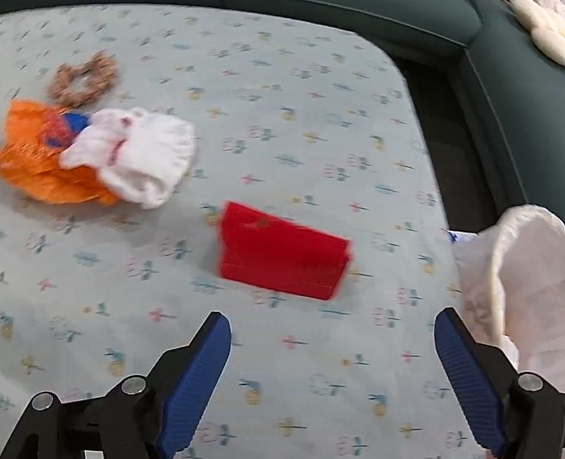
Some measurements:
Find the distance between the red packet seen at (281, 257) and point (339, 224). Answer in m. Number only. 0.078
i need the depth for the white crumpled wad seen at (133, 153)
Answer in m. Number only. 0.237
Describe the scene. A red, folded-looking item lies on a pale surface with a small colourful print, between two dark gripper fingers. To the left are a crumpled orange item, a crumpled white one and a brown ring-shaped object. A white bag-like opening is at the right, with dark green surfaces behind.
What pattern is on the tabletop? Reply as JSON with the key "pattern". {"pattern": "small scattered multicoloured motifs"}
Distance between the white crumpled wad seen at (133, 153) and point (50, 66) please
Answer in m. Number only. 0.221
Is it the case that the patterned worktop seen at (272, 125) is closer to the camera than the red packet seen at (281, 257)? No
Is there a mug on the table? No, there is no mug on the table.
